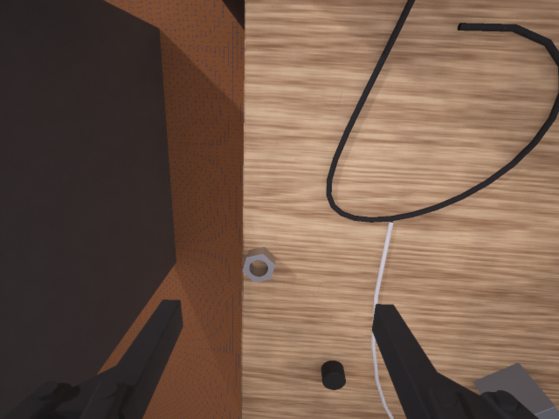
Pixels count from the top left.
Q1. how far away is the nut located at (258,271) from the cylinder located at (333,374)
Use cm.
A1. around 16.1 cm

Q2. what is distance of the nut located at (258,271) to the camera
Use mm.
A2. around 348 mm

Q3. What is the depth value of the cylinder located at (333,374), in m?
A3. around 0.377 m

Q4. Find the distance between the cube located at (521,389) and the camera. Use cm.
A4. around 36.0 cm

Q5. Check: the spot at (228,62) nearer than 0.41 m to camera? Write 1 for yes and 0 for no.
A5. 0

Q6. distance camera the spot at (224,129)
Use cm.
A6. around 97.4 cm

